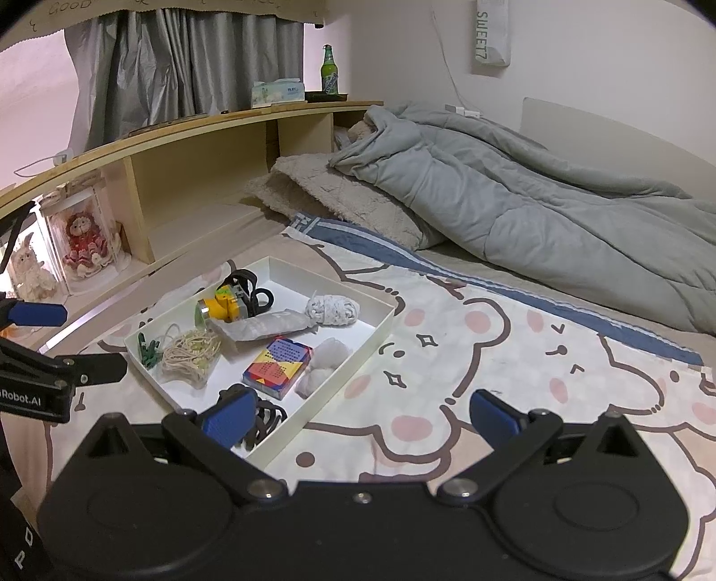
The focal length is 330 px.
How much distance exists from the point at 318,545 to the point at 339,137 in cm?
129.5

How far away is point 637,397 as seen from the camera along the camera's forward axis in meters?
0.373

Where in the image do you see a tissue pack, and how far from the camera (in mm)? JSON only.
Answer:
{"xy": [278, 92], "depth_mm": 873}

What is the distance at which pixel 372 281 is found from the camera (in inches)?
24.38

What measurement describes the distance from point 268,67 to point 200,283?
94.6cm

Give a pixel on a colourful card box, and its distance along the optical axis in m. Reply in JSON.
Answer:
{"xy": [278, 367], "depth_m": 0.419}

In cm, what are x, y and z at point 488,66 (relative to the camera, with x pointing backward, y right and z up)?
(-88.8, 43.8, 86.8)

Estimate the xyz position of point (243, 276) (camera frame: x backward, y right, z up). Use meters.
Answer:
(-0.500, -0.192, 0.055)

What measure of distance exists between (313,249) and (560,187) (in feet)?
2.158

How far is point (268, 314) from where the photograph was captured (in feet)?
1.584

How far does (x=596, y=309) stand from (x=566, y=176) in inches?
17.09

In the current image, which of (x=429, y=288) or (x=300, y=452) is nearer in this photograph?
(x=300, y=452)

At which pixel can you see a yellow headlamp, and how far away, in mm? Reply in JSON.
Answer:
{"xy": [226, 304], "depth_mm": 480}

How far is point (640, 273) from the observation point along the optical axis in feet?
1.775

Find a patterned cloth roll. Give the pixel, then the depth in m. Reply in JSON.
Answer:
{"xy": [334, 311], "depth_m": 0.509}

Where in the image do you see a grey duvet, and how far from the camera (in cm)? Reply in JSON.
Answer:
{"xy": [515, 192], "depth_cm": 72.8}

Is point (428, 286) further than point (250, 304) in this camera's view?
Yes

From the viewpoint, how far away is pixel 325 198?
727 millimetres

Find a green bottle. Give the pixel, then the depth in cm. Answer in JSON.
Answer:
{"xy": [330, 69], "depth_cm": 106.5}

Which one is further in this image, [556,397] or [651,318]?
[651,318]

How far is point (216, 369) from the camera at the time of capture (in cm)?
42.5

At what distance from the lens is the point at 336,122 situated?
1161mm

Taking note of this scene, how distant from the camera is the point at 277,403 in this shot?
1.300 ft
